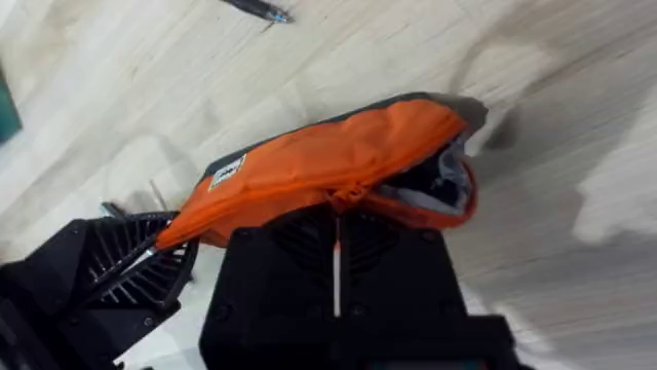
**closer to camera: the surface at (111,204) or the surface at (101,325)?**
the surface at (101,325)

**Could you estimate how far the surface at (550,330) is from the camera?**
240 mm

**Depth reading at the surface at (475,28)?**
227 mm

